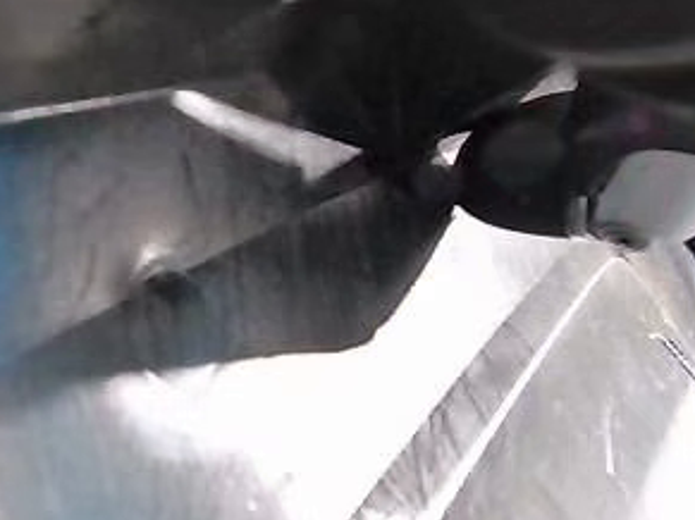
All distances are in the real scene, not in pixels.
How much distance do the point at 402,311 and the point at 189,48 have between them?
49 millimetres

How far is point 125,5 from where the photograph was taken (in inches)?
2.55

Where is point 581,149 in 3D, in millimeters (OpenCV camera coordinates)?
(38, -18, 126)

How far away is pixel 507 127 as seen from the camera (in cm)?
13.7

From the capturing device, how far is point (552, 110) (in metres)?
0.143

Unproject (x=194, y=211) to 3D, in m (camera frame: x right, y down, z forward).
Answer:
(-0.018, -0.006, 0.084)

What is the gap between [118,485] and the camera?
0.065 meters

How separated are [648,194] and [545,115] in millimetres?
43

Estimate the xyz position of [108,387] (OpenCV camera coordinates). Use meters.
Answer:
(-0.023, 0.013, 0.068)

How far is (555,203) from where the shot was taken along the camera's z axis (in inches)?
4.79

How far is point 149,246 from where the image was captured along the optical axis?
0.253ft

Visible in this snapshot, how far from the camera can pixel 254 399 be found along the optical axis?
8.1 cm

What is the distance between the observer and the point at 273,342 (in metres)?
0.087

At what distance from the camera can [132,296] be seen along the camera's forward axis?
0.074m

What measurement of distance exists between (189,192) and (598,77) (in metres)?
0.059
